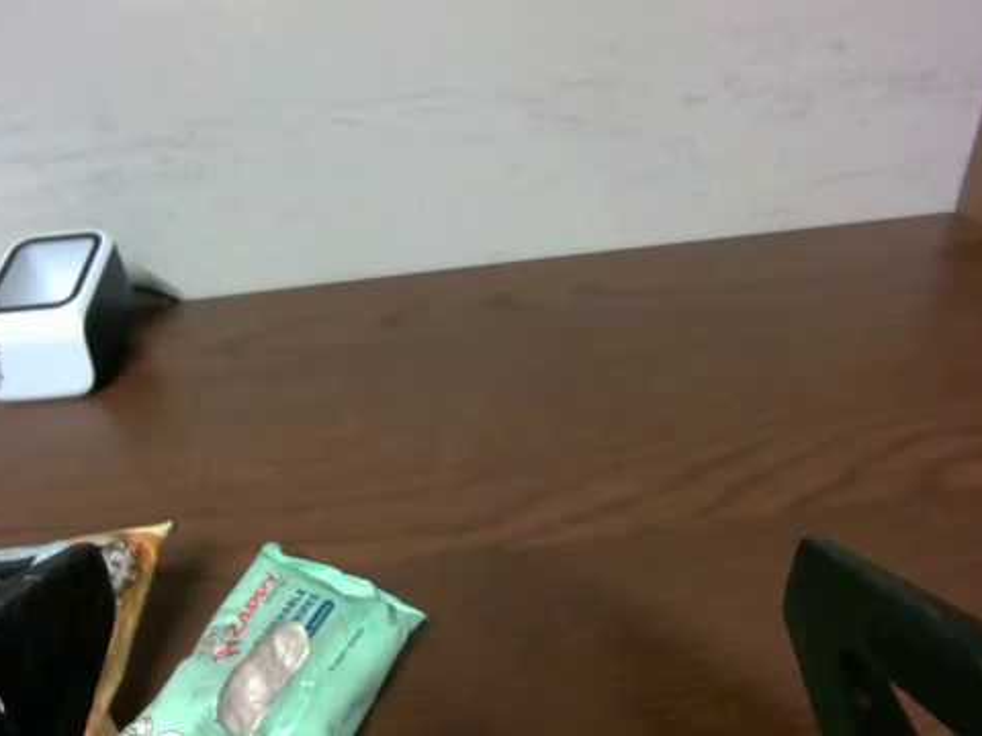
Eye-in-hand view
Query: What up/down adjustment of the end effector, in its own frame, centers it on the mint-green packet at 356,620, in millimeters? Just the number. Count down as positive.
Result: 129
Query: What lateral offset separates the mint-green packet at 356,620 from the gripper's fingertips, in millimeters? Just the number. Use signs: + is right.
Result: -34
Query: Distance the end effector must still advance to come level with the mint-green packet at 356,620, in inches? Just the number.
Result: 4.9
